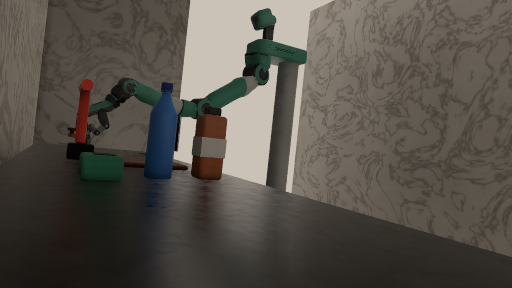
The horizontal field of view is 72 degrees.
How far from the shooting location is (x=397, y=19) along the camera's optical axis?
3060mm

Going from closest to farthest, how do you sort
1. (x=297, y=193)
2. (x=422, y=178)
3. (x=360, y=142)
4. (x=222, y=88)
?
1. (x=222, y=88)
2. (x=422, y=178)
3. (x=360, y=142)
4. (x=297, y=193)

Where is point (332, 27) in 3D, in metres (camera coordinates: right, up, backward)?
(0.832, 1.268, -3.812)

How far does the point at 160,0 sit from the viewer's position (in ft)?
10.891

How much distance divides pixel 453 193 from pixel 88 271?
106.03 inches

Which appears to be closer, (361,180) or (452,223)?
(452,223)

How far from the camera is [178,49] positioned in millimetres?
3424

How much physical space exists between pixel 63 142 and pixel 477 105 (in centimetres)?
321.7

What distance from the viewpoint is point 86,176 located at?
0.781 metres

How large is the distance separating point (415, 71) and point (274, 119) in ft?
4.999

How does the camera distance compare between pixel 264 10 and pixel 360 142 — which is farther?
pixel 360 142

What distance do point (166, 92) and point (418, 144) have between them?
92.77 inches

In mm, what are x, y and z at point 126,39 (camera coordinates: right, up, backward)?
(-1179, 951, -3188)

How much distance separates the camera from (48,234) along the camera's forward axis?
1.236 ft

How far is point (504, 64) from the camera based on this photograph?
7.467 ft

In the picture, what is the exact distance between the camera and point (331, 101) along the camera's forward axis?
3.711 metres

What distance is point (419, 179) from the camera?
107.40 inches

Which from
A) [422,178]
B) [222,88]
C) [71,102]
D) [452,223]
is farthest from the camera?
[71,102]

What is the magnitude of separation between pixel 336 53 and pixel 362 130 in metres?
0.946

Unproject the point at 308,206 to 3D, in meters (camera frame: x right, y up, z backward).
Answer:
(0.114, -0.136, -0.761)

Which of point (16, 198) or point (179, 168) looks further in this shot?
point (179, 168)

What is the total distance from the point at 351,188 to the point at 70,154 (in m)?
2.633

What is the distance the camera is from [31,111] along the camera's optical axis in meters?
2.444
